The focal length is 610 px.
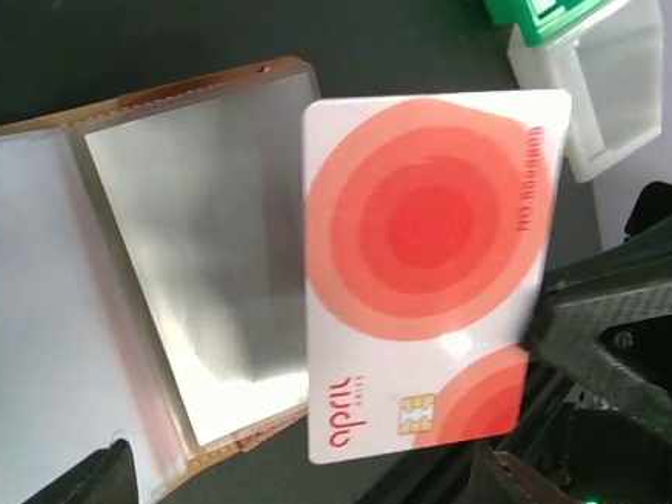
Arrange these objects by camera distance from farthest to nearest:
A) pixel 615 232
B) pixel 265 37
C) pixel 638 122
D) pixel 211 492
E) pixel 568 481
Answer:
1. pixel 615 232
2. pixel 638 122
3. pixel 568 481
4. pixel 265 37
5. pixel 211 492

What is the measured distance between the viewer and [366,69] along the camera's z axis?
0.275m

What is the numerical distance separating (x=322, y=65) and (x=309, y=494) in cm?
16.6

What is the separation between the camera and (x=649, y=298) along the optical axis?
0.138m

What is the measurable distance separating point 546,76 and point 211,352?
13.21 inches

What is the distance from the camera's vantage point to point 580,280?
0.465 feet

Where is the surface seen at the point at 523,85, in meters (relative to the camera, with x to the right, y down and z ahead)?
(0.131, -0.117, 0.437)

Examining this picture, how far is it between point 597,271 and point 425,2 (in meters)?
0.234

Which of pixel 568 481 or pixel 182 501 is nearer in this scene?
pixel 182 501

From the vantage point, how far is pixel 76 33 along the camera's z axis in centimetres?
15.6

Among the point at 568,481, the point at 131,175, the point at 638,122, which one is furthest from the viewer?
the point at 638,122

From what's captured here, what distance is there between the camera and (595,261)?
0.148 meters

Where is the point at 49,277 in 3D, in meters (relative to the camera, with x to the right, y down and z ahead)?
(-0.063, 0.006, 0.128)

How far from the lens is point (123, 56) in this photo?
168 mm

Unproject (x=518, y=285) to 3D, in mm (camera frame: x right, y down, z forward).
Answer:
(40, 7, 135)

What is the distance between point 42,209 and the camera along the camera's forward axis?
5.09 inches

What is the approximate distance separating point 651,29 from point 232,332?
1.685 ft

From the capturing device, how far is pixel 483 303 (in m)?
0.134

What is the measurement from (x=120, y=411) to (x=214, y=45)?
0.121 m

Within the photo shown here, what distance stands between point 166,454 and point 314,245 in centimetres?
7.6

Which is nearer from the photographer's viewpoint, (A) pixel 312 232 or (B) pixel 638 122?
(A) pixel 312 232

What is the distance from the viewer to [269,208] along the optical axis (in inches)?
6.36

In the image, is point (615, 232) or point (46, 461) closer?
point (46, 461)
